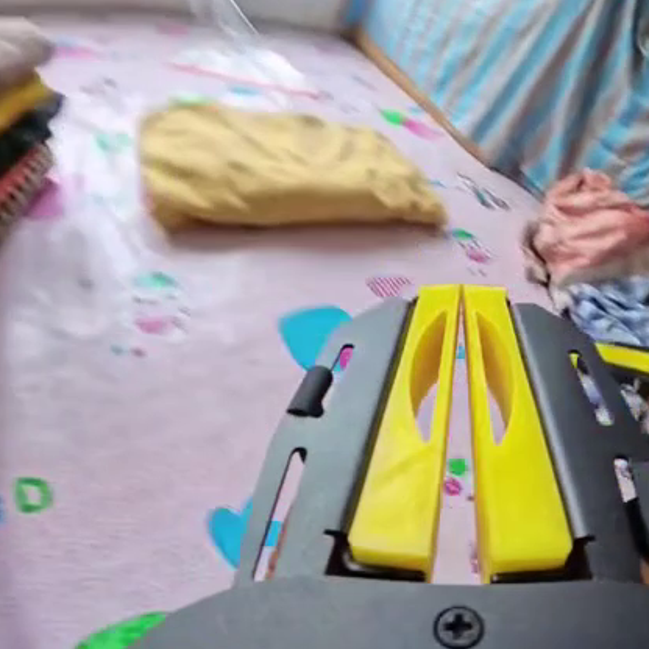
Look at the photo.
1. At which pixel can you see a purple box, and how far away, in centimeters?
I can't tell, because I don't see any purple box.
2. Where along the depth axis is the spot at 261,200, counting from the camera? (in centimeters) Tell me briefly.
Around 69.7 centimeters.
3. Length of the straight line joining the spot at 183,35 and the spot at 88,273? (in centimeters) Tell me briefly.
roughly 126.8 centimeters
